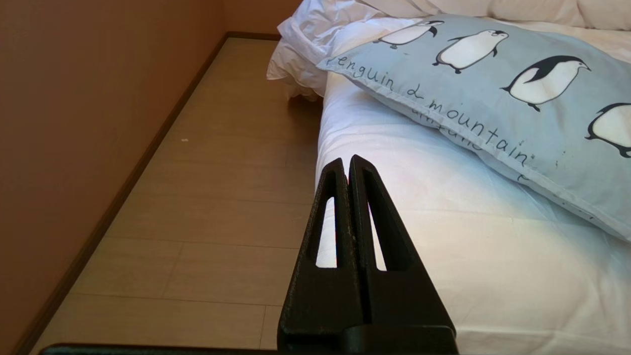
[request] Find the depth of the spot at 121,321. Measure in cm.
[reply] 88.2
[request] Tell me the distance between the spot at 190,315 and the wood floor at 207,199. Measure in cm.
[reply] 44.2
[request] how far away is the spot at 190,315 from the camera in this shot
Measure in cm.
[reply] 90.2
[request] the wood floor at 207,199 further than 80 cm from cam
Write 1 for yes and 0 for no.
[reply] 1
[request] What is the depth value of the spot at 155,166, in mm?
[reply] 1331
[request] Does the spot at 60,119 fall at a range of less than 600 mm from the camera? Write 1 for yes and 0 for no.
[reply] 0
